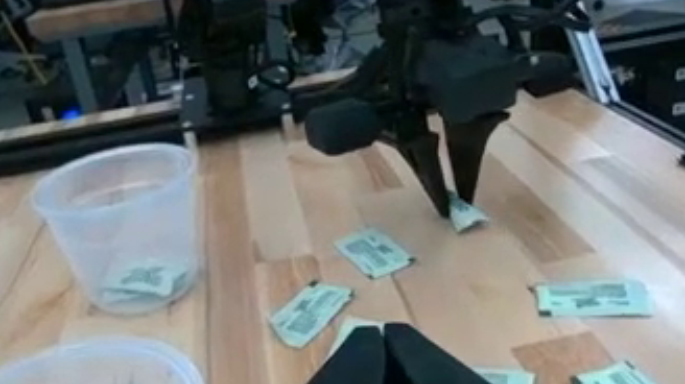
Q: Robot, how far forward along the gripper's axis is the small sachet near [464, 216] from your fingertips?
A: 38.0 centimetres more.
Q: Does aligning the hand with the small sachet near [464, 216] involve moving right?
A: Yes.
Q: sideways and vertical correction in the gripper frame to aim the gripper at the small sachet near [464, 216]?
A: Go 9.1 centimetres right and 10.0 centimetres down.
